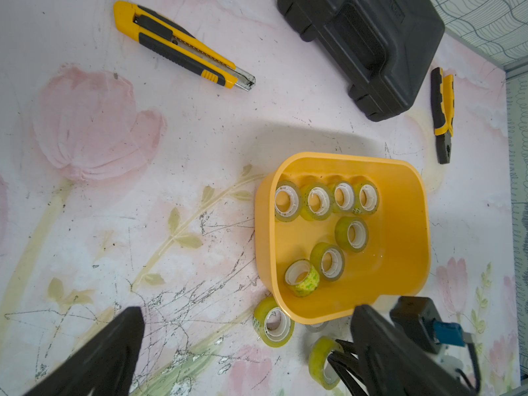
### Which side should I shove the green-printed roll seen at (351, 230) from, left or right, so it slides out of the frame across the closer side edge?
left

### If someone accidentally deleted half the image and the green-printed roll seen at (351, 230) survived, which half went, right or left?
left

